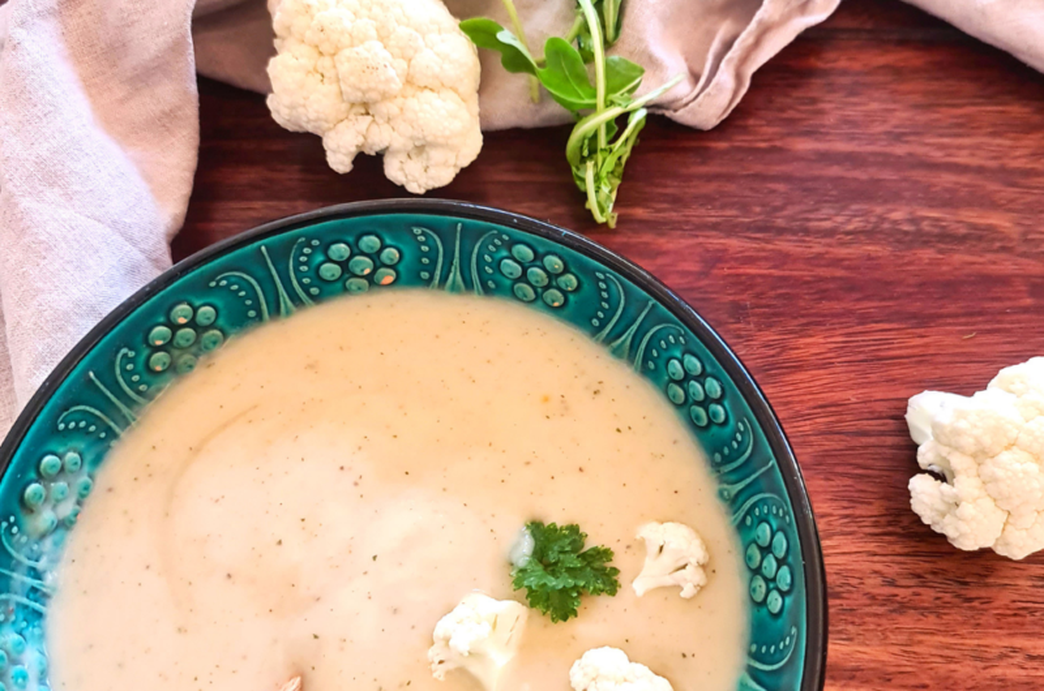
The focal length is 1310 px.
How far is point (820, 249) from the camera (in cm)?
39.3
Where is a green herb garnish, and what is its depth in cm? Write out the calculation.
Position in the image: (563, 570)
Endpoints: (516, 566), (619, 582)
Size in pixels = sqrt((619 - 516)**2 + (582 - 566)**2) = 104 px
Actual size ~ 2.9 cm
Distance from the camera = focal length * actual size / size in pixels = 1310 * 2.9 / 104 = 36.5 cm
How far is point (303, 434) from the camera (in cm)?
38.0
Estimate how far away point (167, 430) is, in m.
0.38
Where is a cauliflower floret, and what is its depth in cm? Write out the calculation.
Position in the image: (671, 558)
Endpoints: (660, 523), (685, 597)
Size in pixels = sqrt((685 - 660)**2 + (597 - 523)**2) = 78 px
Actual size ~ 2.2 cm
Distance from the camera = focal length * actual size / size in pixels = 1310 * 2.2 / 78 = 36.9 cm
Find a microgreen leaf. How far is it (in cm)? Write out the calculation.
Position in the image: (500, 44)
Endpoints: (465, 20), (535, 71)
Size in pixels = sqrt((535 - 465)**2 + (71 - 20)**2) = 87 px
Actual size ~ 2.5 cm
Distance from the camera = focal length * actual size / size in pixels = 1310 * 2.5 / 87 = 37.6 cm
